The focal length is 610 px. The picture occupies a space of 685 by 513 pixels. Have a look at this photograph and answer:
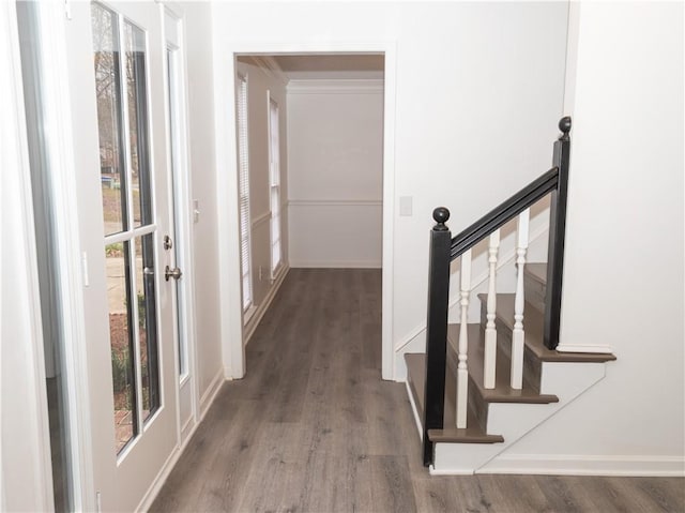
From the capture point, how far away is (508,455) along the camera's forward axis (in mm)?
2791

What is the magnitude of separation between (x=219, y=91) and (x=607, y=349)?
251cm

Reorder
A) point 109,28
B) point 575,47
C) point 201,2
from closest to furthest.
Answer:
point 109,28 < point 575,47 < point 201,2

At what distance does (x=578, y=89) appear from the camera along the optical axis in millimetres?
2490

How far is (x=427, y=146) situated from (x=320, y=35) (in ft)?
2.96

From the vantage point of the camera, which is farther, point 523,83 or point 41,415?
point 523,83

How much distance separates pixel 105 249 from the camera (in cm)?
206

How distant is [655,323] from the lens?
264cm

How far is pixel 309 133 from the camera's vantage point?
774cm

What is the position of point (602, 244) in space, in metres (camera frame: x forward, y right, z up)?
(2.58, 1.09, 0.05)

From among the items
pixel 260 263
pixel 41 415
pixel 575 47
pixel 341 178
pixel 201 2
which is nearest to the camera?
pixel 41 415

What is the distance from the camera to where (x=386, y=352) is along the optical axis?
392cm

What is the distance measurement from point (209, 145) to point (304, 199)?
173 inches

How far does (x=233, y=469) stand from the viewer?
2.78 metres

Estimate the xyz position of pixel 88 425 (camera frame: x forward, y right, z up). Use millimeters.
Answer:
(1893, -786, -523)

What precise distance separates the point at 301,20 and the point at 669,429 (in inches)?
113

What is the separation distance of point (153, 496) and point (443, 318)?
1425 mm

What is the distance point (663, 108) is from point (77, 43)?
2.19 m

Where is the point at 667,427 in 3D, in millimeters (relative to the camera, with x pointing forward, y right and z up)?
(2736, 1452, -765)

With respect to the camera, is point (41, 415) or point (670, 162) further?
point (670, 162)

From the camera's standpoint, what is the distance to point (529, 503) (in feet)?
8.28

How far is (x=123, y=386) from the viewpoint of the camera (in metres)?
2.26

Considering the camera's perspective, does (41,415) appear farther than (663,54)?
No
